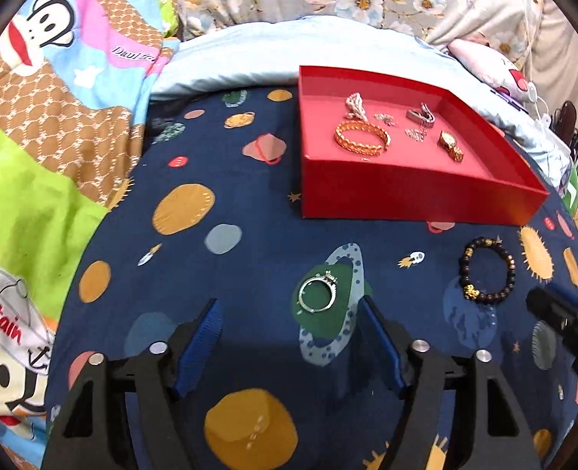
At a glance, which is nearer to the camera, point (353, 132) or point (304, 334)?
point (304, 334)

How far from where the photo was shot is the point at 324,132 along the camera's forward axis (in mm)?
228

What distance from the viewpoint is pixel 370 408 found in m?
0.091

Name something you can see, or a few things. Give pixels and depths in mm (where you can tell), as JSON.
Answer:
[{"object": "dark bead bracelet", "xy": [487, 270]}, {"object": "silver ring", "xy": [318, 294]}, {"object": "pale chain", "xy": [356, 105]}, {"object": "red tray", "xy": [403, 197], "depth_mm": 138}, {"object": "gold bangle", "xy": [361, 138]}, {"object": "gold watch", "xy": [450, 144], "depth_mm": 215}]

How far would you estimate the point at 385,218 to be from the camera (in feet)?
0.513

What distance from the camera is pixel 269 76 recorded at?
29.2cm

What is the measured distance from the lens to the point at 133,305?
122 millimetres

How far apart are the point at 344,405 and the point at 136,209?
0.208 metres

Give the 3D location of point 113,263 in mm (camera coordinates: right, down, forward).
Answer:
(-132, 21, 140)

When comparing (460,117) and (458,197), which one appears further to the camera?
(460,117)

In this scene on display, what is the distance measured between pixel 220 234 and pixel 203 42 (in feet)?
2.533

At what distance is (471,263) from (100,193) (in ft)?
1.259

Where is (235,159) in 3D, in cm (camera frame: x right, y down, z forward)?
(-4.9, -6.9, 20.5)

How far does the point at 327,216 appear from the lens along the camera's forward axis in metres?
0.156

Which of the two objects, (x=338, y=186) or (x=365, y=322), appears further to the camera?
(x=338, y=186)

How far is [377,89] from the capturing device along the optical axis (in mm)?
276

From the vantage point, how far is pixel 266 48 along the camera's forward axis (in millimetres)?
391

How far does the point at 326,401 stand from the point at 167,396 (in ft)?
0.260
